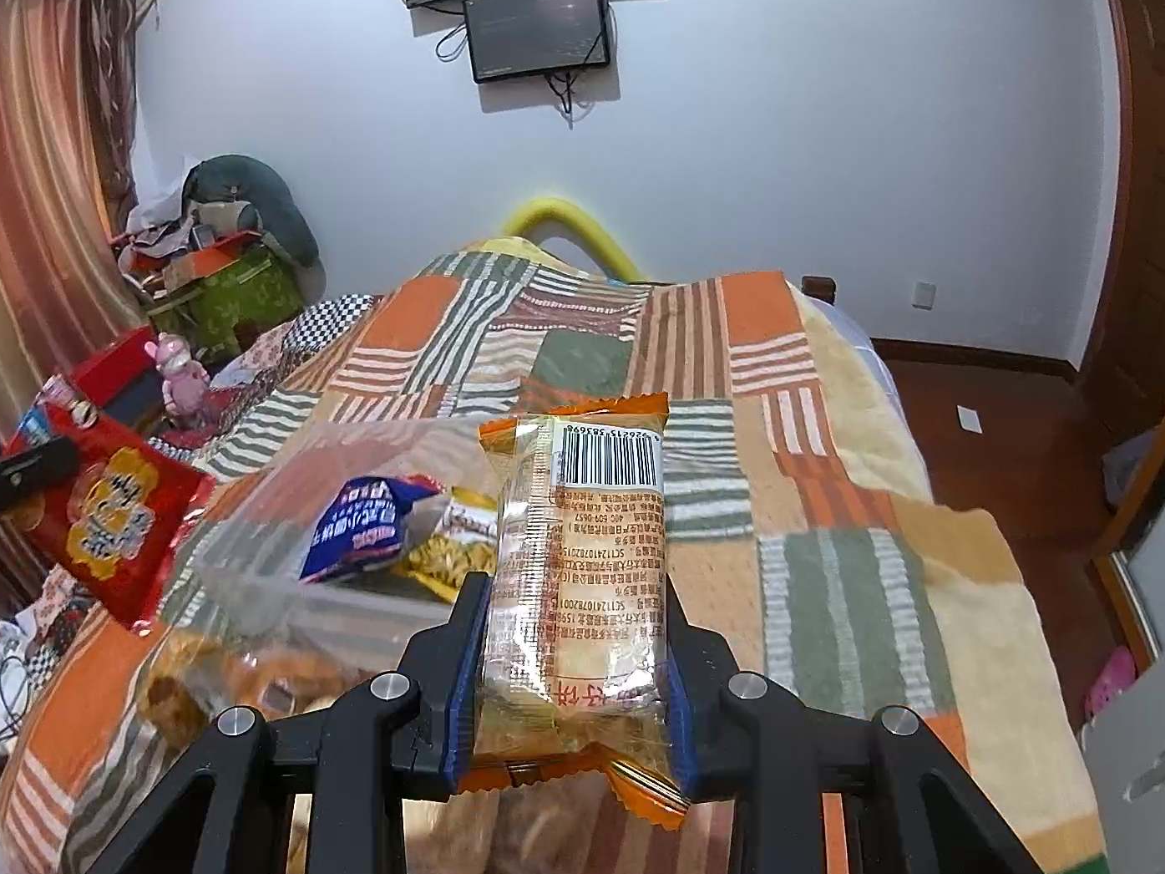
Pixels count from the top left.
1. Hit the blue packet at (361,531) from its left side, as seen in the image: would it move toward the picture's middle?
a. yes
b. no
a
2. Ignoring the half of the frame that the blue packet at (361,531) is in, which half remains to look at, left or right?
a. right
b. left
a
